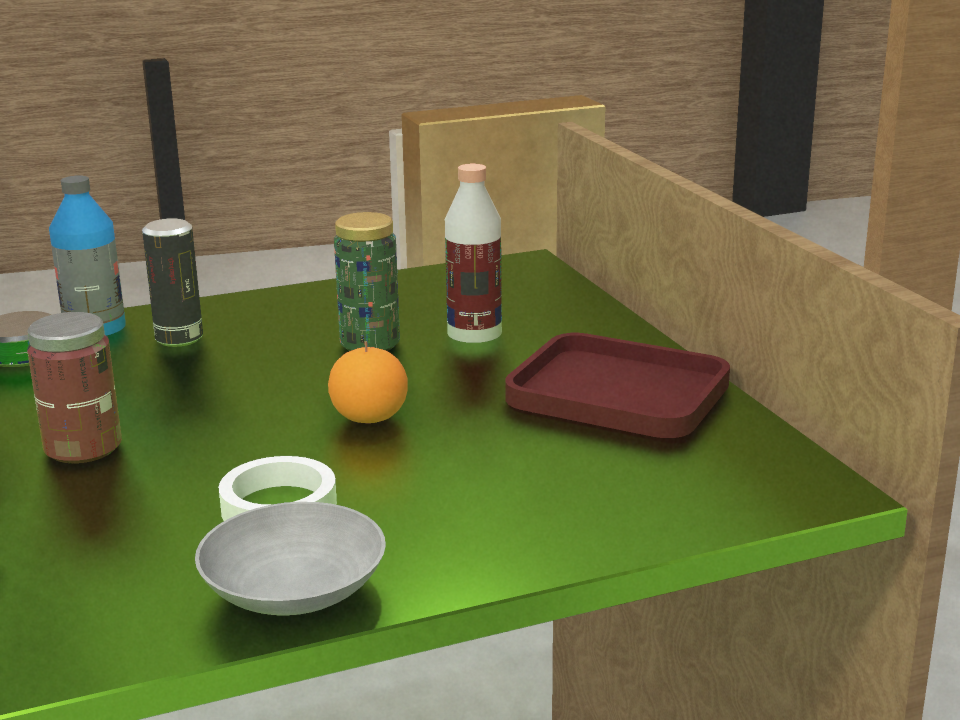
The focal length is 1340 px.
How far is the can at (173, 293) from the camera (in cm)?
145.5
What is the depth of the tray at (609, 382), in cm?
134.7
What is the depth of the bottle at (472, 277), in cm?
148.3
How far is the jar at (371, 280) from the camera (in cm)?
142.8
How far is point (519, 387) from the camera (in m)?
1.319
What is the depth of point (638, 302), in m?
1.591
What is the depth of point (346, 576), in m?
1.036
